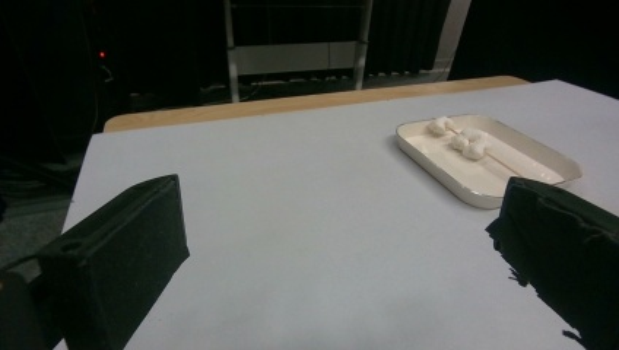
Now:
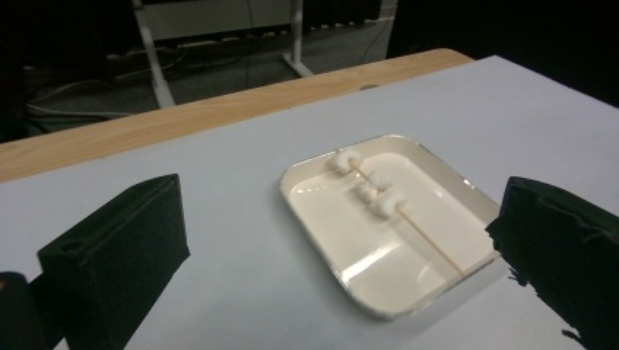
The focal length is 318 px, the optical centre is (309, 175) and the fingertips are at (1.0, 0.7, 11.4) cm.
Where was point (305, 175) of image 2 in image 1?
[412, 133]
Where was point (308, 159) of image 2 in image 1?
[413, 123]
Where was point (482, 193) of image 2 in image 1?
[552, 148]
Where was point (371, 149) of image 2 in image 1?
[459, 124]
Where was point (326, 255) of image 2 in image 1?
[442, 170]
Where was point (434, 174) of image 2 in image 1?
[509, 141]
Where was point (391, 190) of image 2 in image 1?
[480, 140]
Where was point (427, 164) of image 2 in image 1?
[503, 134]
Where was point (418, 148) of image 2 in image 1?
[495, 123]
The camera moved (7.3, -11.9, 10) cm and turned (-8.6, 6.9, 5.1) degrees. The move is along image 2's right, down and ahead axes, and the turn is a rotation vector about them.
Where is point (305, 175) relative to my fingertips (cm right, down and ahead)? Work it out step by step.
Match in image 1: (412, 133)
Lens distortion: small
With the camera's turn undone = (412, 133) rotated by (8.6, -6.9, -5.1) degrees = (368, 78)
Parallax in y = 78 - 175 = -97 px
Pixels from centre = 78 - 175 = -97 px
Depth = (focal length * move down - pixels from centre * move ahead) / parallax = (318 * (-11.9) - (-97) * 10) / (-97) = (-3784.2 - (-970)) / (-97) = -2814.2 / (-97) = 29.0 cm
Right of the camera = (x - centre x) * depth / focal length = (305 - 309) * 29.0 / 318 = -0.4 cm
Down from the camera = (y - centre y) * depth / focal length = (175 - 175) * 29.0 / 318 = 0.0 cm
Offset = (right, down, depth) - fingertips = (-0.4, 0.0, 29.0) - (1.0, 0.7, 11.4) = (-1.4, -0.7, 17.6) cm
Is that point where the fingertips would close? no
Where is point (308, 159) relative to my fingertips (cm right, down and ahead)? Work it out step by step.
Match in image 1: (413, 123)
Lens distortion: small
With the camera's turn undone = (413, 123) rotated by (8.6, -6.9, -5.1) degrees = (368, 67)
Parallax in y = 67 - 159 = -92 px
Pixels from centre = 67 - 175 = -108 px
Depth = (focal length * move down - pixels from centre * move ahead) / parallax = (318 * (-11.9) - (-108) * 10) / (-92) = (-3784.2 - (-1080)) / (-92) = -2704.2 / (-92) = 29.4 cm
Right of the camera = (x - centre x) * depth / focal length = (308 - 309) * 29.4 / 318 = -0.1 cm
Down from the camera = (y - centre y) * depth / focal length = (159 - 175) * 29.4 / 318 = -1.5 cm
Offset = (right, down, depth) - fingertips = (-0.1, -1.5, 29.4) - (1.0, 0.7, 11.4) = (-1.1, -2.2, 18.0) cm
Is that point where the fingertips would close? no
